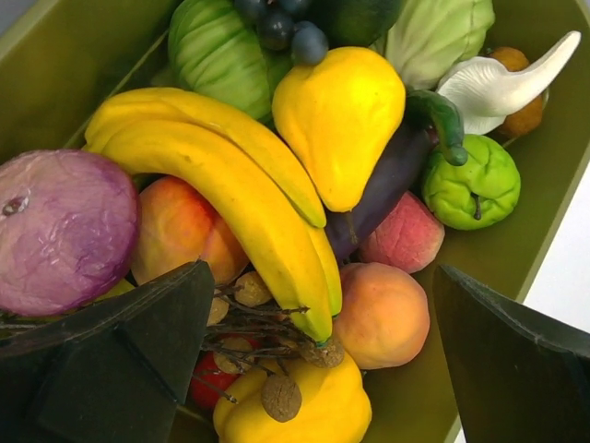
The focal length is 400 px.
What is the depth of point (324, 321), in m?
0.199
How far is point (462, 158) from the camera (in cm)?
20.2
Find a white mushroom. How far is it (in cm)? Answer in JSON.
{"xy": [489, 91], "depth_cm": 26.2}
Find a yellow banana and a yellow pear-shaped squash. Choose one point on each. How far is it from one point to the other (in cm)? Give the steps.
Yellow banana: at (158, 147), depth ≈ 19.0 cm
Yellow pear-shaped squash: at (337, 106), depth ≈ 20.4 cm
Difference across the image ≈ 8.9 cm
Depth difference = 20.4 − 19.0 = 1.4 cm
Straight-line distance = √(difference across the image² + depth difference²) = √(8.9² + 1.4²) = 9.0 cm
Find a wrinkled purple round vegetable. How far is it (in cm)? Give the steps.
Position in the image: (47, 225)
Opposite edges: (47, 150), (47, 315)
Span in pixels = 315 − 150 = 165 px
Actual span ≈ 7.0 cm
Depth = focal length × actual span / span in pixels = 400 × 7.0 / 165 = 17.0 cm
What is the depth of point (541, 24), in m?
0.283
